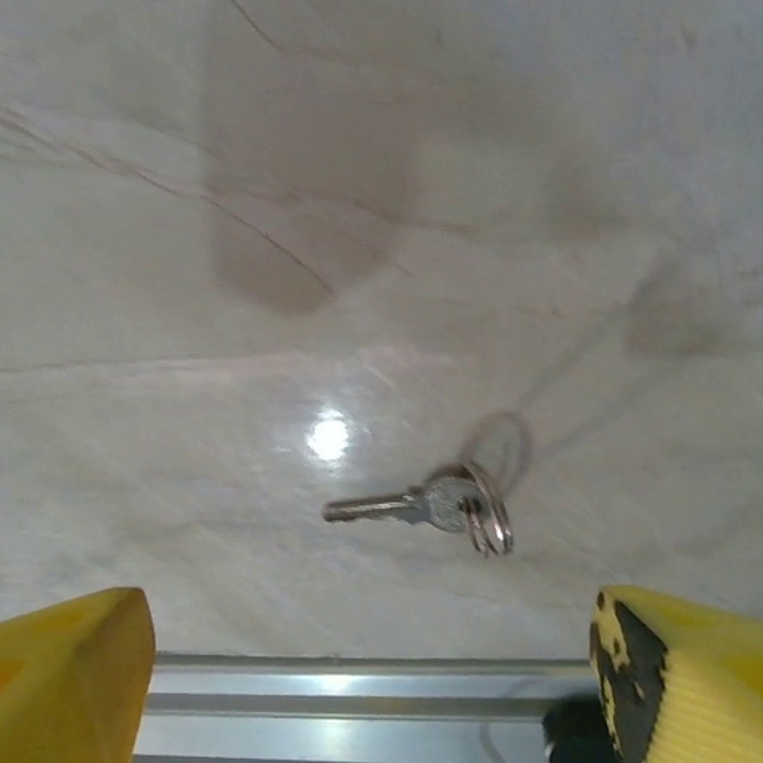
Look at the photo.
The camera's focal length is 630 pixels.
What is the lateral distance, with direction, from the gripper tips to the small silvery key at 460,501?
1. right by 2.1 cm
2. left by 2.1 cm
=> 1.
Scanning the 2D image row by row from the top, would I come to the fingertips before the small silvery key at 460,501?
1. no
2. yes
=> 1.
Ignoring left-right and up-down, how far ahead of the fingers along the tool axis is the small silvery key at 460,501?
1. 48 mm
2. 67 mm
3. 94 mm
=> 1.
